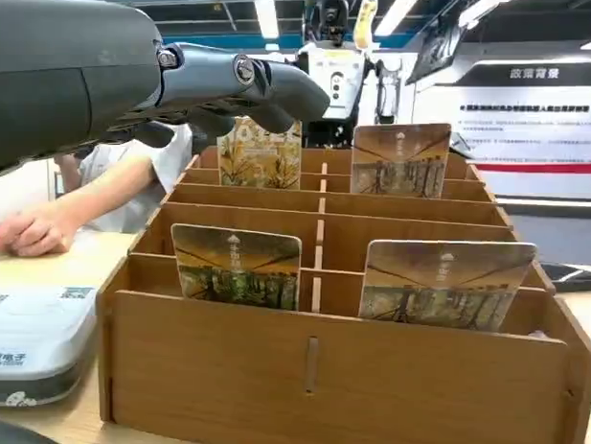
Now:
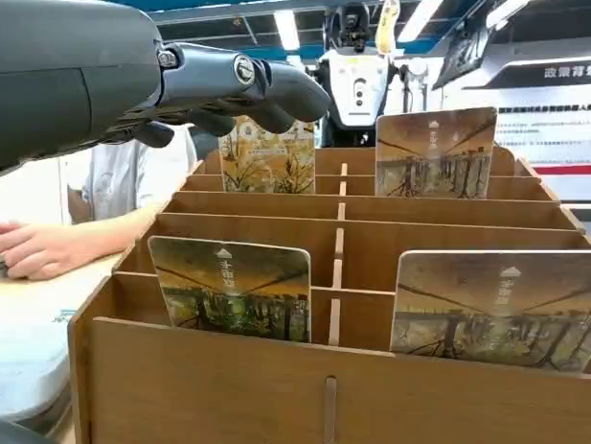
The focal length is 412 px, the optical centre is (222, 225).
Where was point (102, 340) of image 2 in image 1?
[124, 309]
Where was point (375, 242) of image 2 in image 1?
[349, 232]
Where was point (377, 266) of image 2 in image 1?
[350, 251]
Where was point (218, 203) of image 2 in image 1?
[216, 195]
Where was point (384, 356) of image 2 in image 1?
[354, 320]
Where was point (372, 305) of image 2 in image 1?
[346, 282]
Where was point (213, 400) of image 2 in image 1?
[217, 357]
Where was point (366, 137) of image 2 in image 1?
[341, 130]
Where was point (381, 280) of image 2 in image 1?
[353, 262]
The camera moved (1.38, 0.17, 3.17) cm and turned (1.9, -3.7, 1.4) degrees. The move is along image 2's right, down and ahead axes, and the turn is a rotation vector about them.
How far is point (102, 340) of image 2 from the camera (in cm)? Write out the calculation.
Match in image 1: (124, 309)
Lens distortion: small
With the camera's turn undone = (124, 309) rotated by (-1.9, 3.7, -1.4) degrees = (153, 324)
Parallax in x = 153 - 102 = 51 px
Pixels from centre = 153 - 222 = -69 px
Depth = (focal length * move right - pixels from centre * move ahead) / parallax = (412 * 1.38 - (-69) * 3.17) / 51 = (568.56 - (-218.73)) / 51 = 787.29 / 51 = 15.4 cm
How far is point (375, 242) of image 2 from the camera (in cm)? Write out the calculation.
Match in image 1: (349, 232)
Lens distortion: small
With the camera's turn undone = (349, 232) rotated by (-1.9, 3.7, -1.4) degrees = (379, 242)
Parallax in x = 379 - 375 = 4 px, too small to triangulate
Depth by eye ~ 18.0 cm
